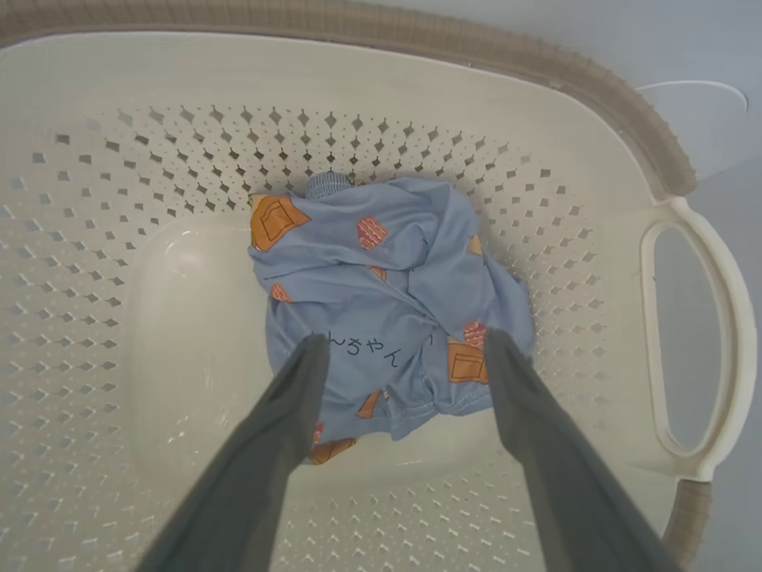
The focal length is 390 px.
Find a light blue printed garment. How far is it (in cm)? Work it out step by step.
Position in the image: (378, 278)
Edges: (266, 324), (513, 277)
Apparent span = √((513 - 266)² + (324 - 277)²) = 251 px
Real span ≈ 14.7 cm
Depth = focal length · real span / apparent span = 390 · 14.7 / 251 = 22.8 cm
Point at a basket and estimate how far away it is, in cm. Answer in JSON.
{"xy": [98, 142], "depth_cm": 15.9}
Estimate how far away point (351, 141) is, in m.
0.192
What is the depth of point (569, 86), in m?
0.157
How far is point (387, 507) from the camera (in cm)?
22.1
